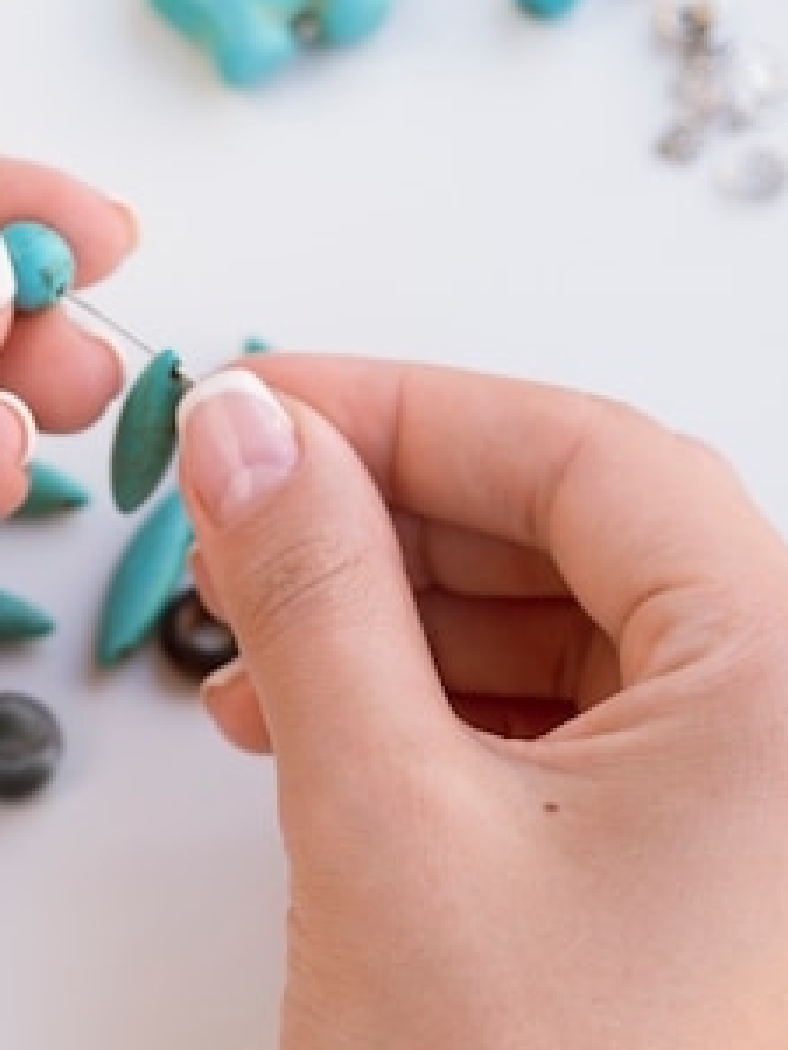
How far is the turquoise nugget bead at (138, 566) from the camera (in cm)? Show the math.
Edge pixels: (187, 513), (96, 662)
Actual span: about 2.2 cm
Apparent span = sqrt((187 - 96)^2 + (662 - 513)^2) = 175 px
Focal length: about 2230 px
Depth = focal length * actual span / apparent span = 2230 * 2.2 / 175 = 28.0 cm
